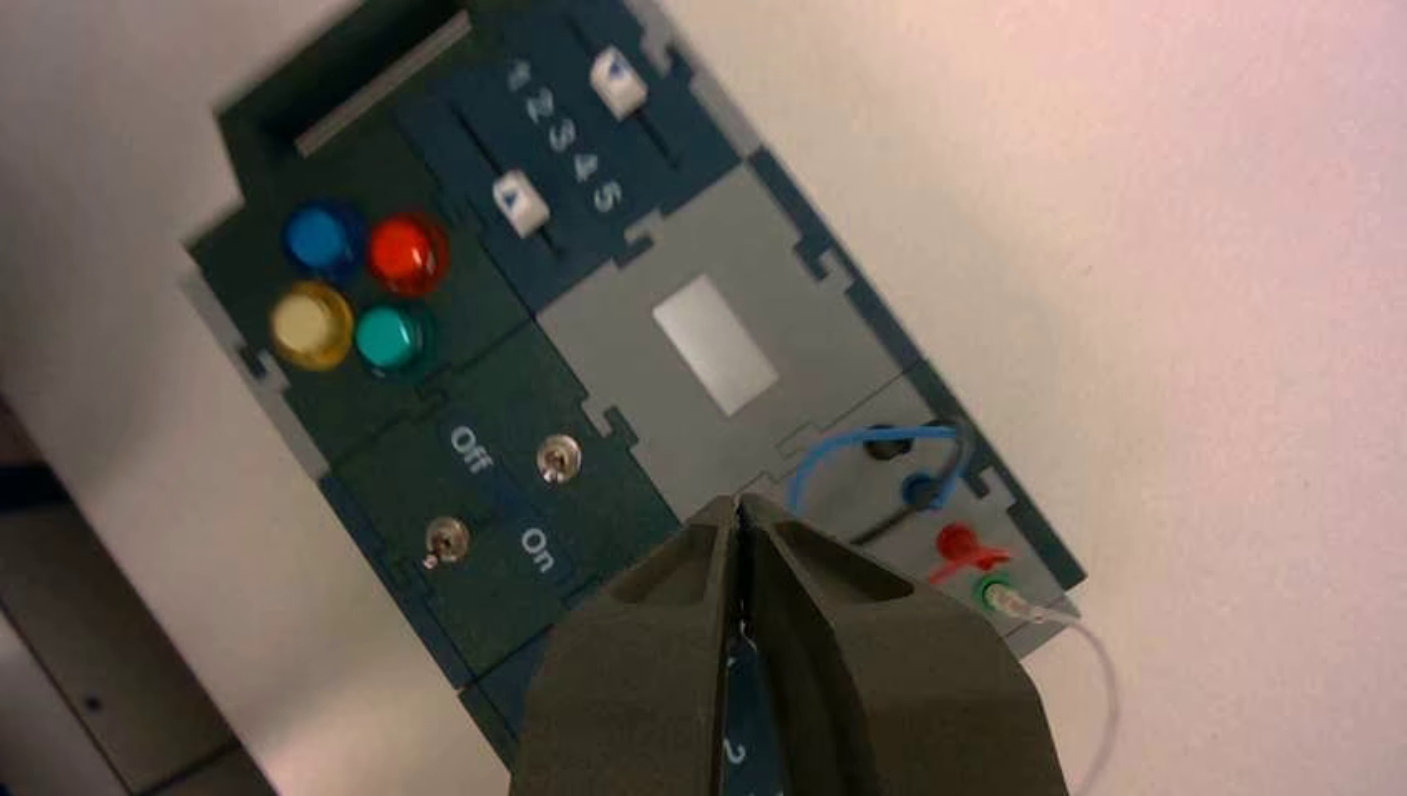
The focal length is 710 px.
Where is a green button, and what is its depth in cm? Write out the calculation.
Position in the image: (394, 337)
Opposite edges: (355, 339), (422, 339)
Size in the image = 422 − 355 = 67 px
Physical size ≈ 2.5 cm
Distance = focal length × physical size / size in the image = 710 × 2.5 / 67 = 26.5 cm
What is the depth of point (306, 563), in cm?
36.5
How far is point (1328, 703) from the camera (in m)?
0.326
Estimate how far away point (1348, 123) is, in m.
0.330
